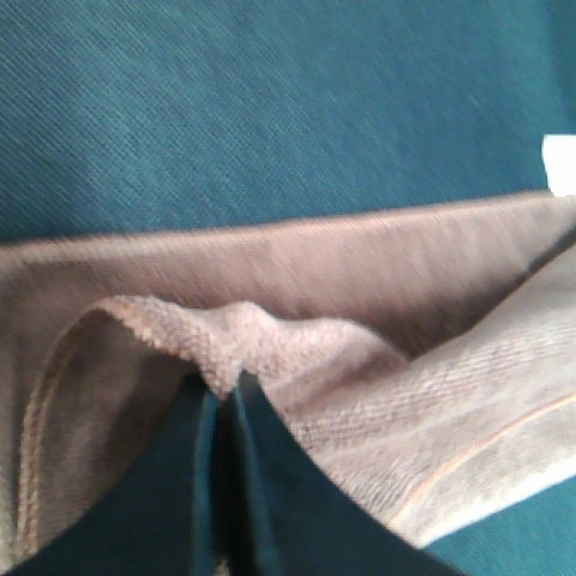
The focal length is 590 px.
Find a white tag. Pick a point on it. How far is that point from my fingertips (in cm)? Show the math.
Where the fingertips would meet: at (217, 417), depth ≈ 12.1 cm
White tag: at (568, 155), depth ≈ 26.2 cm
Ahead = object depth - fingertip depth = 26.2 - 12.1 = 14.1 cm
Right of the fingertips ≈ 15.4 cm
Down from the fingertips ≈ -7.8 cm
Total distance = sqrt(ahead^2 + right^2 + down^2) = sqrt(14.1^2 + 15.4^2 + (-7.8)^2) = 22.3 cm
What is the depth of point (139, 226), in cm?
17.0
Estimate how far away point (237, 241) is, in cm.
18.3
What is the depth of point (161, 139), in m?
0.177
